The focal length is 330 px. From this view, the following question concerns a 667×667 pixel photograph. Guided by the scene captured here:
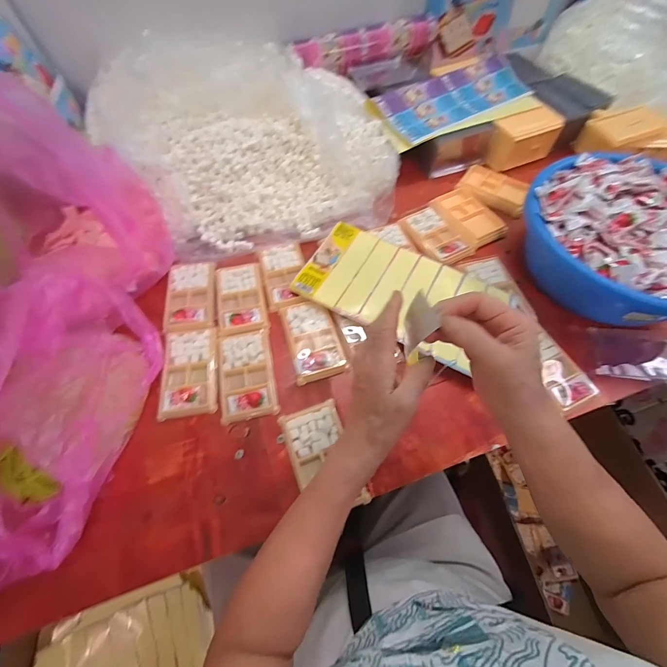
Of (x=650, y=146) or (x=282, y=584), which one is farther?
(x=650, y=146)

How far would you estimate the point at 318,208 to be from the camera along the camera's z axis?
0.63 m

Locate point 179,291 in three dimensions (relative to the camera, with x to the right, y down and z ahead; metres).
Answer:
(-0.264, -0.072, 0.560)

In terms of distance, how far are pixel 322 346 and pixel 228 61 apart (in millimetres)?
605

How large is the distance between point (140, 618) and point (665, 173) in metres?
1.32

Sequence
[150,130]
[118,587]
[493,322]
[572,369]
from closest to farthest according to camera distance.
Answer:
[493,322], [118,587], [572,369], [150,130]

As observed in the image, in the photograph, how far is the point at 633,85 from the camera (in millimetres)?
734

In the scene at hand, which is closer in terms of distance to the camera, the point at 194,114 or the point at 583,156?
the point at 583,156

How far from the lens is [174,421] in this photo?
46.7 cm

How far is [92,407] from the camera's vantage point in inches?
16.78

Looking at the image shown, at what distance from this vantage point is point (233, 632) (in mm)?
266

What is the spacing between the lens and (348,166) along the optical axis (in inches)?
26.31

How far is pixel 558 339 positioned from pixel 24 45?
1082 millimetres

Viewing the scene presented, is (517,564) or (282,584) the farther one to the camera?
(517,564)

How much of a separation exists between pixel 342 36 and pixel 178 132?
43.6 cm

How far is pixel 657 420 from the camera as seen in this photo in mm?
628

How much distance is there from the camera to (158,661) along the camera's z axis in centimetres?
71.7

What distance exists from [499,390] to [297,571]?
22.6cm

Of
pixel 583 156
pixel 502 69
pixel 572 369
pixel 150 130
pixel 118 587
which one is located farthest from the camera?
pixel 502 69

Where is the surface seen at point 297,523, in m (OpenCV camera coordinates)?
(-0.032, 0.165, 0.284)

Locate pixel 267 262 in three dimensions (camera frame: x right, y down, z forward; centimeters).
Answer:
(-12.0, -12.8, 58.9)

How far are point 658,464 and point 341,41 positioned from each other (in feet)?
3.64

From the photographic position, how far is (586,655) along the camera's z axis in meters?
0.22
